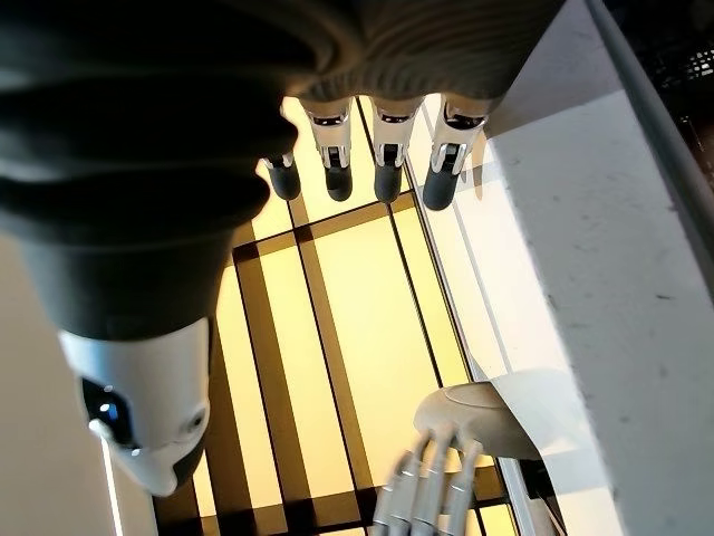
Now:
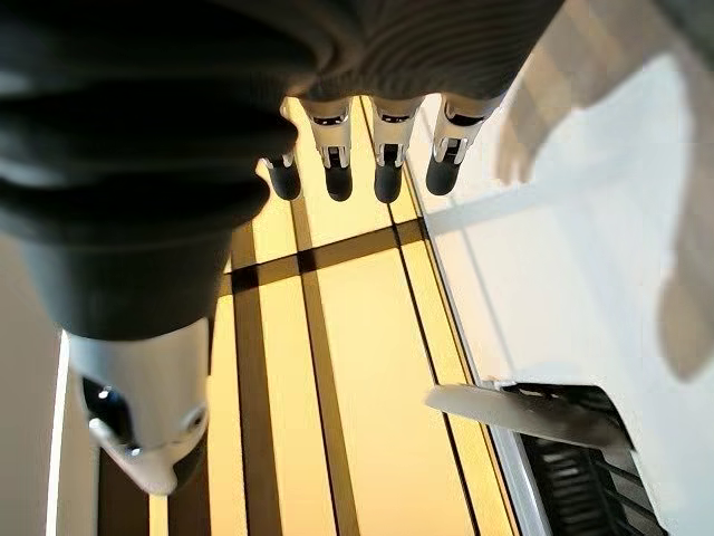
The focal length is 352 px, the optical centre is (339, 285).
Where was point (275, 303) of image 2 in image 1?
[275, 270]
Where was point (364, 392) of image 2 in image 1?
[364, 350]
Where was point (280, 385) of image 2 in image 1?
[289, 349]
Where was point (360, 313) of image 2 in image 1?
[358, 280]
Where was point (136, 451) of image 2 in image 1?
on the gripper
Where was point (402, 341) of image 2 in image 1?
[397, 304]
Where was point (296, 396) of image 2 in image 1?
[304, 357]
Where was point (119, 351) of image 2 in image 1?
on the gripper
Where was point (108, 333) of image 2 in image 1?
on the gripper
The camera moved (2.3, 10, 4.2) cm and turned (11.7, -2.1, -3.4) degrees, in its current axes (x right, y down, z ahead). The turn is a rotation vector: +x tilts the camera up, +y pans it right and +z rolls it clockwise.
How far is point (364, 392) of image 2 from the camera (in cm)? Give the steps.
In image 1: (364, 350)
Lens distortion: small
Corrected for the turn = (364, 350) rotated by (-11.7, 2.1, 3.4) degrees = (373, 431)
Parallax in y = 431 - 392 = 39 px
Pixels from centre = 431 - 285 = 146 px
Depth = (focal length * move down - pixels from centre * move ahead) / parallax = (352 * 10 - 146 * 4.2) / 39 = (3520 - 613.2) / 39 = 2906.8 / 39 = 74.5 cm
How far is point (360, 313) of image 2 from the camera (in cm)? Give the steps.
In image 1: (358, 280)
Lens distortion: small
Corrected for the turn = (358, 280) rotated by (-11.7, 2.1, 3.4) degrees = (370, 354)
Parallax in y = 354 - 313 = 41 px
Pixels from centre = 354 - 285 = 69 px
Depth = (focal length * move down - pixels from centre * move ahead) / parallax = (352 * 10 - 69 * 4.2) / 41 = (3520 - 289.8) / 41 = 3230.2 / 41 = 78.8 cm
